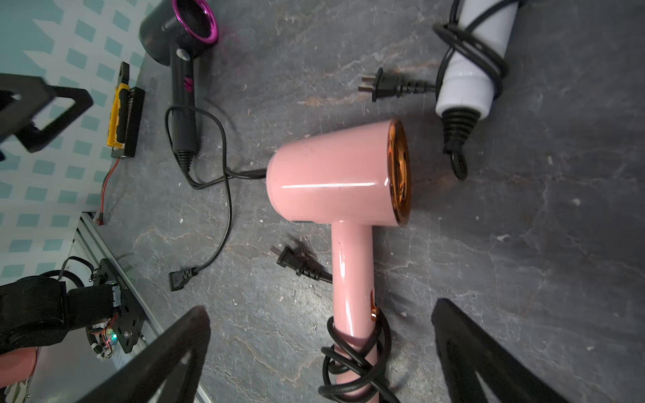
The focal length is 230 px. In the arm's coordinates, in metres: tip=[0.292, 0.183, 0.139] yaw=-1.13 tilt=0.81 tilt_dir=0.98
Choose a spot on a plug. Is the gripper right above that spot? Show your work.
Plug: at (292, 260)
Going straight down, the gripper lands at: (375, 289)
Error right in the picture ≈ -0.087 m
Error up in the picture ≈ 0.017 m
Picture right, in the arm's axes = (cos(yaw), sin(yaw)) = (cos(-1.13), sin(-1.13)) = (0.427, -0.904)
Picture up, in the arm's axes = (-sin(yaw), cos(yaw)) = (0.904, 0.427)
Move = error right × picture right + error up × picture up = -0.087 × (0.427, -0.904) + 0.017 × (0.904, 0.427) = (-0.022, 0.086) m
Target = tip + move = (0.292, 0.183) + (-0.022, 0.086) = (0.270, 0.269) m
Length of the move = √((-0.022)² + 0.086²) = 0.089 m
Lined up (within 0.02 m)? 0.089 ≥ 0.02, so no
